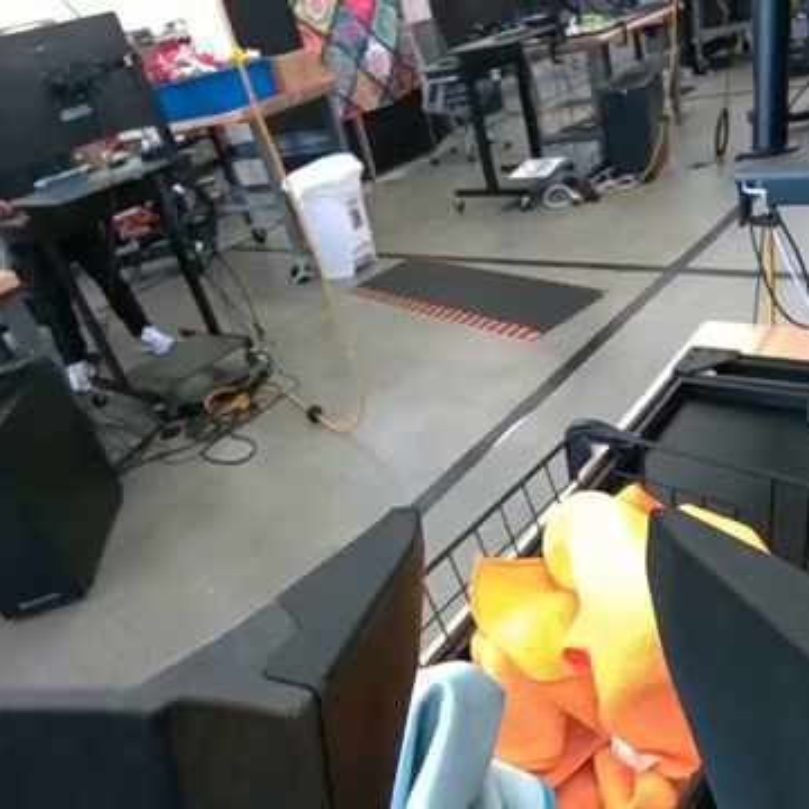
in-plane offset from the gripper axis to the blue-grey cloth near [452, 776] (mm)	18 left; 183 down
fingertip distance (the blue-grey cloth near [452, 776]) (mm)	224
